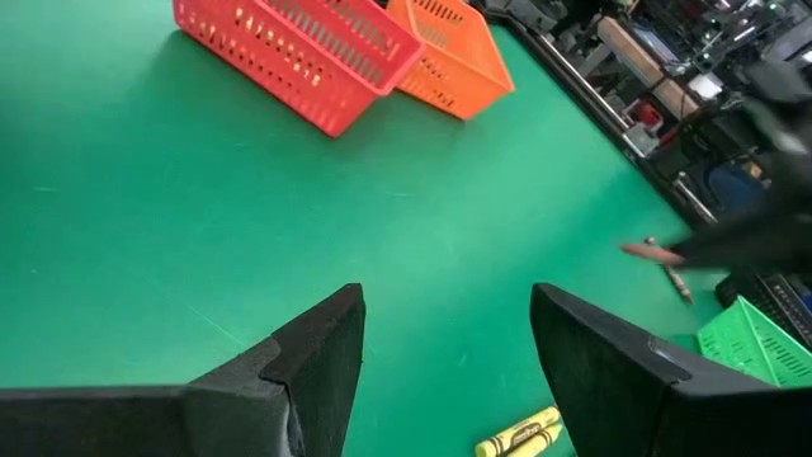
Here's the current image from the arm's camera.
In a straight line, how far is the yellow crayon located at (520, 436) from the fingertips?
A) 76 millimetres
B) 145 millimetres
B)
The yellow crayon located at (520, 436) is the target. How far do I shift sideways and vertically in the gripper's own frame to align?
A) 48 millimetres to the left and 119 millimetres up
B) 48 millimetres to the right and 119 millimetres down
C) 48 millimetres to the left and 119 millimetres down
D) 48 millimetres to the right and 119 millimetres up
B)
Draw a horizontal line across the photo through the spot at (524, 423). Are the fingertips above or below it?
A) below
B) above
B)
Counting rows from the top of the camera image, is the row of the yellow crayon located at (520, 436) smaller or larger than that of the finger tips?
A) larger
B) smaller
A)
